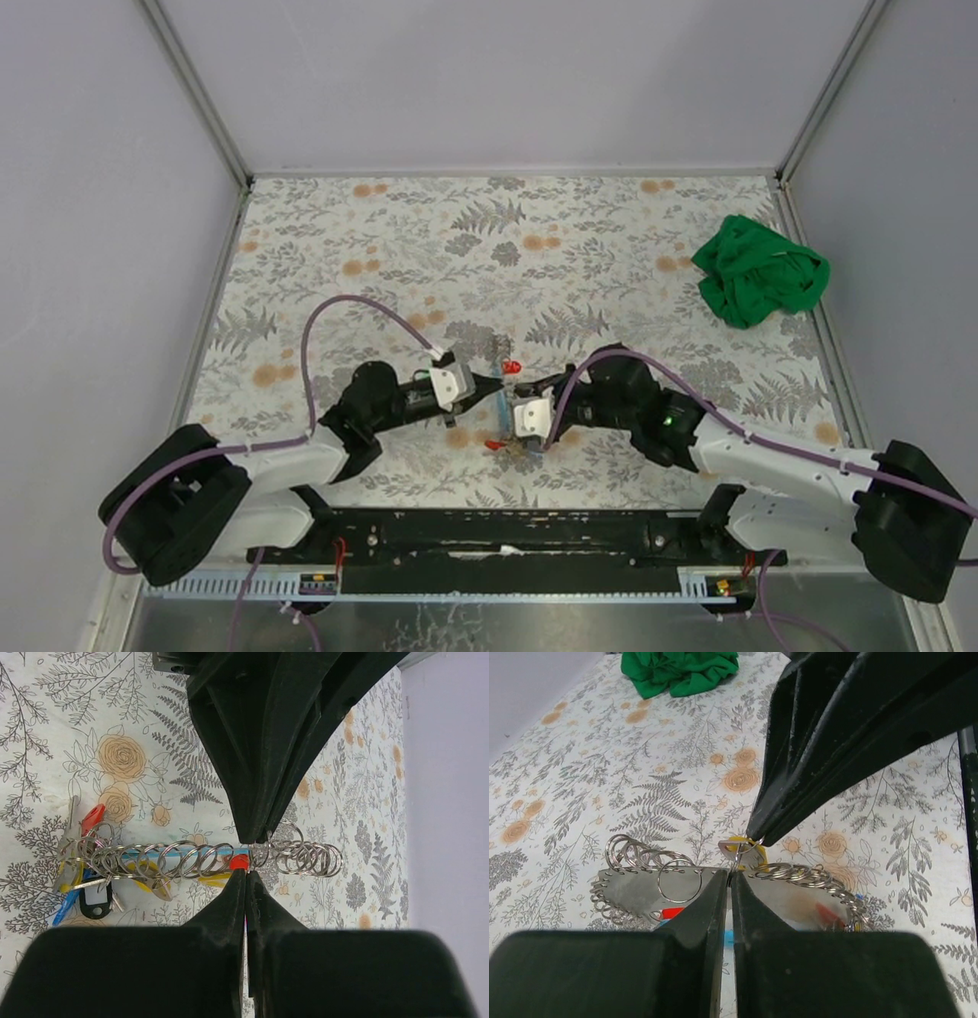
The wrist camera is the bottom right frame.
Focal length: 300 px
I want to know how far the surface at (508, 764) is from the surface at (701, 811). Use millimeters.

397

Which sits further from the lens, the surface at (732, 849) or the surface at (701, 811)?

surface at (701, 811)

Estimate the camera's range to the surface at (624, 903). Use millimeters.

198

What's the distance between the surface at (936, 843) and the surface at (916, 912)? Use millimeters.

74

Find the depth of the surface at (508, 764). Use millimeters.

506

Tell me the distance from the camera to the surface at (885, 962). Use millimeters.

33

